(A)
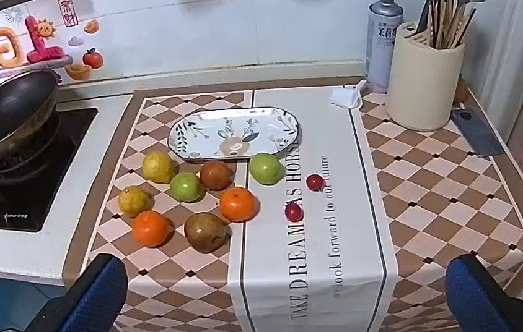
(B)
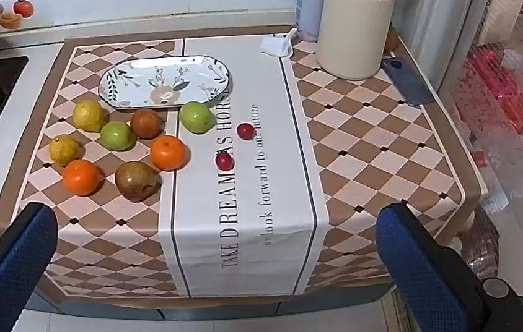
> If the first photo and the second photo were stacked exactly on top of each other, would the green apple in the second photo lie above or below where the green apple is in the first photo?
above
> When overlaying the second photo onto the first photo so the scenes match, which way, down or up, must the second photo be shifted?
down
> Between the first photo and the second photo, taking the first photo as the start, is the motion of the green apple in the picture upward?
yes
